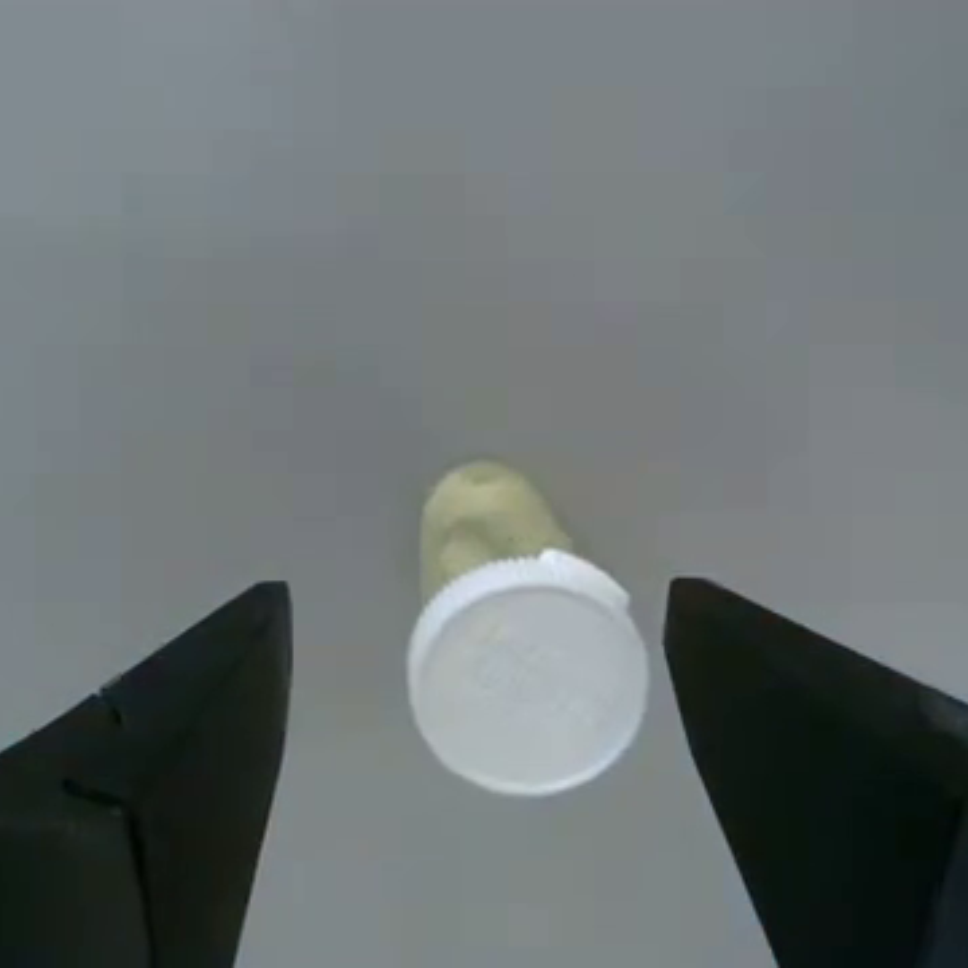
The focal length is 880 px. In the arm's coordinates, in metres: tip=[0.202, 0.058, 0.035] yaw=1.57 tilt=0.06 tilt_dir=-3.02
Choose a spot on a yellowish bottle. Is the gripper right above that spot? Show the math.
Yellowish bottle: at (509, 638)
Going straight down, the gripper lands at: (506, 635)
Gap right in the image ≈ -0.002 m
Gap up in the image ≈ 0.007 m
Image right, in the arm's axes = (cos(yaw), sin(yaw)) = (cos(1.57), sin(1.57)) = (0.001, 1.000)
Image up, in the arm's axes = (-sin(yaw), cos(yaw)) = (-1.000, 0.001)
Move = gap right × image right + gap up × image up = -0.002 × (0.001, 1.000) + 0.007 × (-1.000, 0.001) = (-0.007, -0.002) m
Target = tip + move = (0.202, 0.058) + (-0.007, -0.002) = (0.195, 0.056) m
Distance to move = √((-0.007)² + (-0.002)²) = 0.007 m
Lined up (within 0.02 m)? 0.007 < 0.02, so yes
